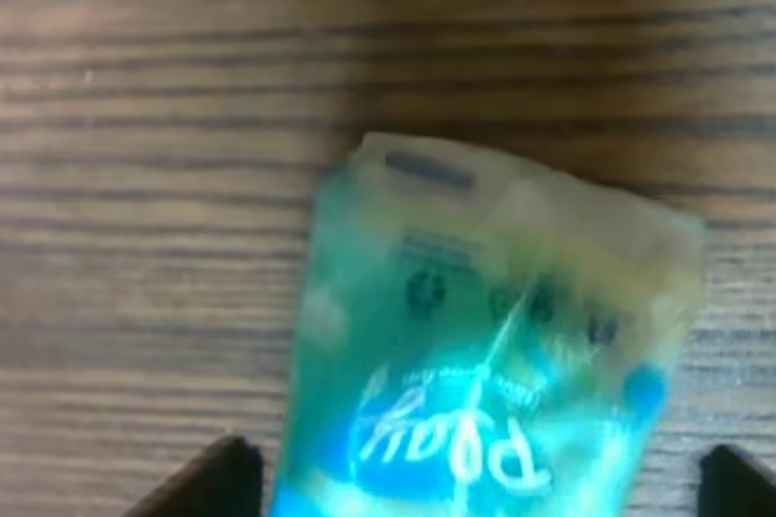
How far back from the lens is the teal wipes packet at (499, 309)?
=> 92 millimeters
